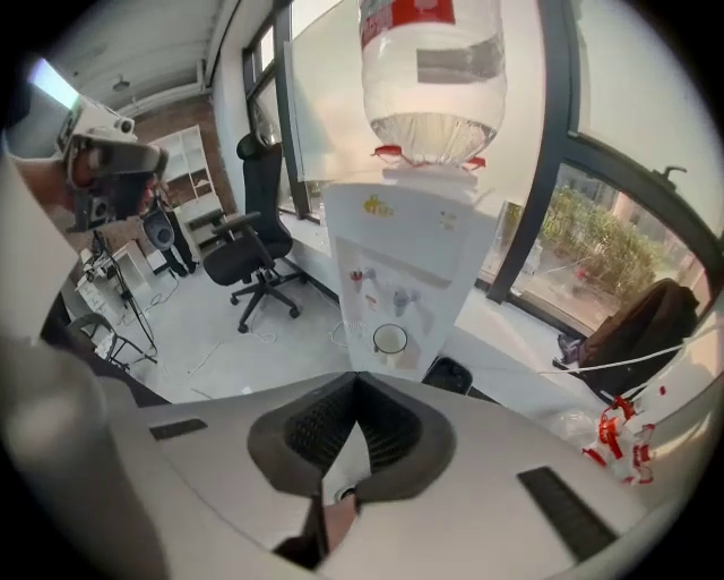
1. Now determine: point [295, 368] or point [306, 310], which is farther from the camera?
point [306, 310]
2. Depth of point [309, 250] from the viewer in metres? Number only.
1.155
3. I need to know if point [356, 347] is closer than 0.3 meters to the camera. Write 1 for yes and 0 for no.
0
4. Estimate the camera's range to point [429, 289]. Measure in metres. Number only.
0.265
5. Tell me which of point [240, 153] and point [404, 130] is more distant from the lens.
point [240, 153]
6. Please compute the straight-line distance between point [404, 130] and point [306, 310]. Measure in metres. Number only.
1.182
